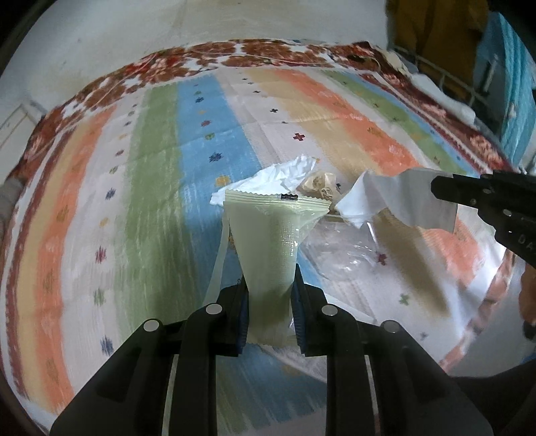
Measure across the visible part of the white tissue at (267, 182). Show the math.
Actual span ≈ 14.3 cm
Opposite edges: (210, 202), (313, 167)
Span in pixels = sqrt((313 - 210)^2 + (202 - 167)^2) = 109 px
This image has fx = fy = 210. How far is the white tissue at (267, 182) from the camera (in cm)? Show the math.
Depth = focal length * actual span / span in pixels = 210 * 14.3 / 109 = 27.6 cm
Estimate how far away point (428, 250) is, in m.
0.226
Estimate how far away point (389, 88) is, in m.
0.621
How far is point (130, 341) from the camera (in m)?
0.053
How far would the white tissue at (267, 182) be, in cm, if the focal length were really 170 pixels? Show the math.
Depth = focal length * actual span / span in pixels = 170 * 14.3 / 109 = 22.3 cm
